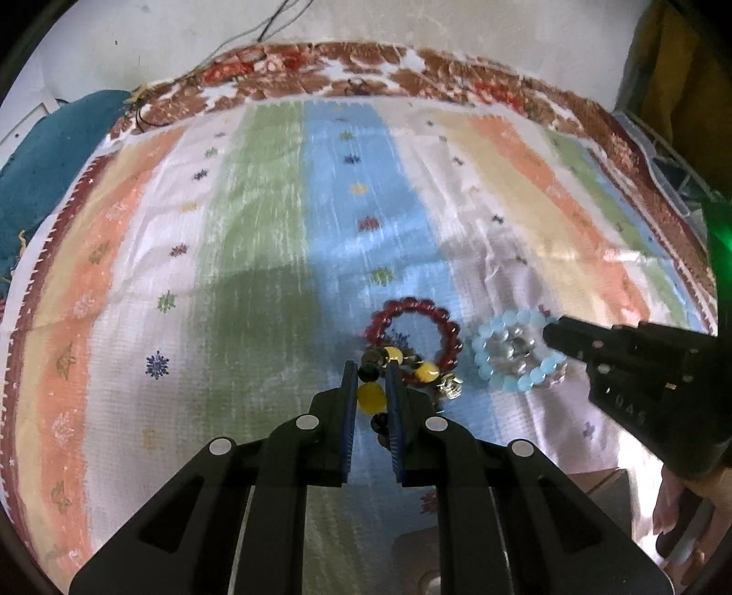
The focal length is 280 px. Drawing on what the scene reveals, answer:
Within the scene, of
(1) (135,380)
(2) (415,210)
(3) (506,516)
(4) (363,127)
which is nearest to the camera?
(3) (506,516)

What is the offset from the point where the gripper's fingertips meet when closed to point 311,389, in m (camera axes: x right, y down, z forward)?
(-0.039, 0.023, 0.047)

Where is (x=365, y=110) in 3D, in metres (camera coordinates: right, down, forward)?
(-0.009, -0.323, 0.395)

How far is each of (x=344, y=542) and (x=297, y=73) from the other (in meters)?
0.769

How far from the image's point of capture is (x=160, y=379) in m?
0.161

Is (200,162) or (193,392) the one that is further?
(200,162)

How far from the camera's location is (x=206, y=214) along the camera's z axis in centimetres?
24.4

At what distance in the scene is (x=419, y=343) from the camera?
0.201 metres

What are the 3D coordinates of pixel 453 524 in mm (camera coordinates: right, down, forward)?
(16, 44, 41)

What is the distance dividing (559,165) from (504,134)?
0.406 feet

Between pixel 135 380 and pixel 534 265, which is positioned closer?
pixel 135 380

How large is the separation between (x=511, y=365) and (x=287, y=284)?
0.187m

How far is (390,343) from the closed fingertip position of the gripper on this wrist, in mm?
71

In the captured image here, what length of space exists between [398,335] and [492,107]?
1.971ft

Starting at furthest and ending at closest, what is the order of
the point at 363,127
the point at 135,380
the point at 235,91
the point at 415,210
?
the point at 235,91 > the point at 363,127 > the point at 415,210 > the point at 135,380

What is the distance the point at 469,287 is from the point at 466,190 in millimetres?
141

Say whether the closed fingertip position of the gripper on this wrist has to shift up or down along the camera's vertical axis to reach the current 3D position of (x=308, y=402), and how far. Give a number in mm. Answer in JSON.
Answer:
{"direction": "down", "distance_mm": 31}

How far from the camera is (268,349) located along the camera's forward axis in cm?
18.8

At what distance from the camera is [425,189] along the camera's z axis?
28.8 cm

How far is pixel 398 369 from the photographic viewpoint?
11.5 cm

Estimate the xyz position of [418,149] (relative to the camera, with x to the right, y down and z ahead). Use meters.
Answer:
(0.064, -0.203, 0.333)

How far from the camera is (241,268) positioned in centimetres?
21.9

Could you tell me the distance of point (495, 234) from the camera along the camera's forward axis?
26.2 cm

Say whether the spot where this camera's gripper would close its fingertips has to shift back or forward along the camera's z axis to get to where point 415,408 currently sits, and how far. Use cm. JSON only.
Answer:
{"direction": "back", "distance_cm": 4.4}

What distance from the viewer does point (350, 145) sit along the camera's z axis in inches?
12.69

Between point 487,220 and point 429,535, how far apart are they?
28.7 centimetres
